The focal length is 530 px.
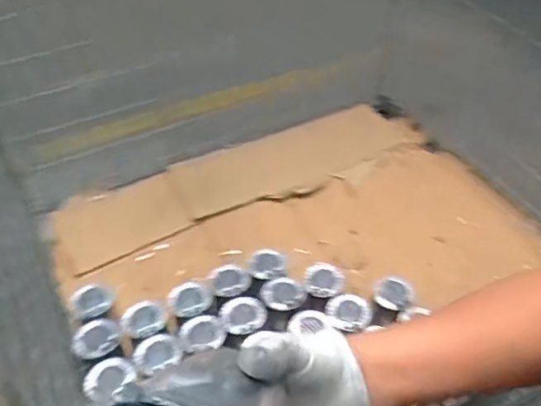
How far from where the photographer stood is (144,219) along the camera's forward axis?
1.596 m

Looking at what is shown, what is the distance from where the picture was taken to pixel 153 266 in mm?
1335

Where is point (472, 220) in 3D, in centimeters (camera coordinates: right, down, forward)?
(53.0, 4.6, 136.4)

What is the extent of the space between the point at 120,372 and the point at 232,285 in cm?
28.2

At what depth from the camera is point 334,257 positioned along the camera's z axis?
134.8 centimetres

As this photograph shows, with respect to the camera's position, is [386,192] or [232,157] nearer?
[386,192]

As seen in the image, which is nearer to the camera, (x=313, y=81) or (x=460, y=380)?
(x=460, y=380)

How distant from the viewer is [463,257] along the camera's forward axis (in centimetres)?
131.1

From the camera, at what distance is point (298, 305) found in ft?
3.665

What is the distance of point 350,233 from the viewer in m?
1.374

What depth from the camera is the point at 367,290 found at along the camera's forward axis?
128.3 centimetres

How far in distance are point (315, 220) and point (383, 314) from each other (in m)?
0.360

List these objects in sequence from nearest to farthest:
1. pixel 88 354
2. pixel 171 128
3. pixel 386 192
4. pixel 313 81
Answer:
1. pixel 88 354
2. pixel 386 192
3. pixel 171 128
4. pixel 313 81

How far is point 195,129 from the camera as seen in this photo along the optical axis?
1679 mm

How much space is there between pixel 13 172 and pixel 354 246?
889mm

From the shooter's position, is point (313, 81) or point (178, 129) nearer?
point (178, 129)

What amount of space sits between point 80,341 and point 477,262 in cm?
93.2

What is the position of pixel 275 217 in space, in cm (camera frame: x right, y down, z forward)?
(1.4, 3.8, 138.8)

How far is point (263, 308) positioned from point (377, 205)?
0.497 meters

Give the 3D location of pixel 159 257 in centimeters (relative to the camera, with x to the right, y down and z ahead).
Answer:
(-27.9, 13.6, 134.6)

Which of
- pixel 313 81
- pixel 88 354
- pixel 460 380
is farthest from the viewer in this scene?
pixel 313 81

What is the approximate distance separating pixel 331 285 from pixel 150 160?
30.08 inches

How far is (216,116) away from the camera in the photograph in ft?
5.634
